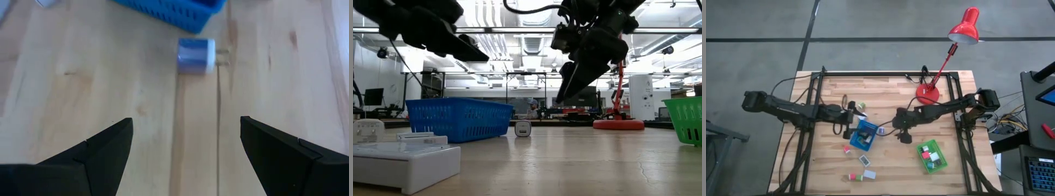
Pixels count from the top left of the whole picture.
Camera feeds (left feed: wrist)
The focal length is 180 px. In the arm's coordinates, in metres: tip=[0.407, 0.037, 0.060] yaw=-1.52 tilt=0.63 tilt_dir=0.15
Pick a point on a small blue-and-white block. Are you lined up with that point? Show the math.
Small blue-and-white block: pixel (196, 54)
Spot straight below the gripper: (189, 133)
Gap right in the picture ≈ 0.007 m
Gap up in the picture ≈ 0.069 m
Picture right, in the arm's axes = (cos(yaw), sin(yaw)) = (cos(-1.52), sin(-1.52)) = (0.051, -0.999)
Picture up, in the arm's axes = (-sin(yaw), cos(yaw)) = (0.999, 0.051)
Move = gap right · picture right + gap up · picture up = 0.007 · (0.051, -0.999) + 0.069 · (0.999, 0.051) = (0.069, -0.003) m
Goal = tip + move = (0.407, 0.037) + (0.069, -0.003) = (0.476, 0.034) m
Length of the move = √(0.069² + (-0.003)²) = 0.069 m
Lined up (within 0.02 m)? 0.069 ≥ 0.02, so no
